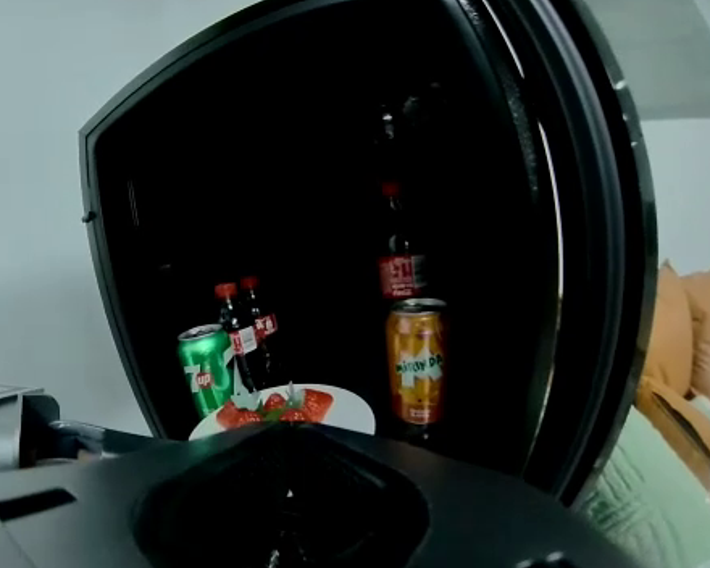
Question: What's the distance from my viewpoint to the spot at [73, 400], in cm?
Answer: 24.7 cm

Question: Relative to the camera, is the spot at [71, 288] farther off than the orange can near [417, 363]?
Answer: yes

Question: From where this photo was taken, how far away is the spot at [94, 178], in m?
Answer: 0.143 m

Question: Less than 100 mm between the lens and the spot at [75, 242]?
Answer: no

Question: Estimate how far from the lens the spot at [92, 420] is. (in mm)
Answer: 276 mm

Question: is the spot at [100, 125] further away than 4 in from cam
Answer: yes

